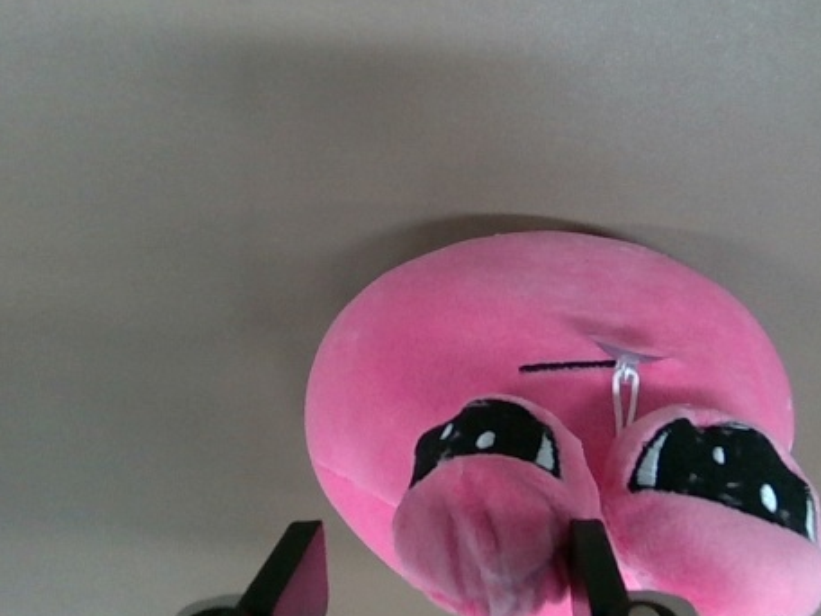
(1) Is the toy on the left or right of the gripper as seen in the photo?
Solution: Right.
(2) I need the approach-axis distance from the fingertips to the toy.
Solution: 2.0 centimetres.
(3) how far up or down should you move the gripper, in its own frame, to line up on the toy?
Solution: Up 2.3 centimetres.
